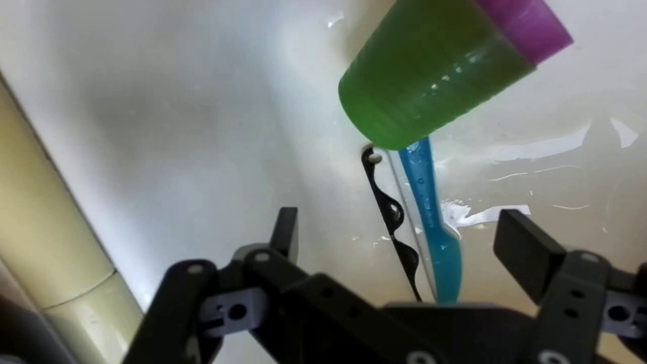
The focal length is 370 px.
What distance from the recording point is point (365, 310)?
85mm

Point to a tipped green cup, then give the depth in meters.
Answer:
(432, 76), 0.173 meters

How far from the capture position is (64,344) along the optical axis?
0.480 ft

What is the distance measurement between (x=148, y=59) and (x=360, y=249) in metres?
0.21

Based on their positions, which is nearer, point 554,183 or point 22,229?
point 22,229

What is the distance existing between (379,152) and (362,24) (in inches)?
3.41

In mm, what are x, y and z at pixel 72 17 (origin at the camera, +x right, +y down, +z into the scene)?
(-178, -117, 260)

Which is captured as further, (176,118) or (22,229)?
(176,118)

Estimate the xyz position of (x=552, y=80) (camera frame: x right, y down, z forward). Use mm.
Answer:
(137, -63, 225)

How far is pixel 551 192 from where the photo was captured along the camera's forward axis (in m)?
0.26

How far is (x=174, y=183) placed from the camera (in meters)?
0.31

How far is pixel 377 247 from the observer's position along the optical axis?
0.30 meters

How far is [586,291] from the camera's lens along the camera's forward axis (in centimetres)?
9.2

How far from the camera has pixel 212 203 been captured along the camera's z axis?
12.10 inches

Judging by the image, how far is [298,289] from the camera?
92 millimetres

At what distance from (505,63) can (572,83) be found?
0.318 ft

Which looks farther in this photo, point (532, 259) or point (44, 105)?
point (44, 105)

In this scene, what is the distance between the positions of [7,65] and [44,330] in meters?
0.25

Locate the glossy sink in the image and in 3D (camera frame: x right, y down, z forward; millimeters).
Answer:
(536, 116), at (133, -43, 236)
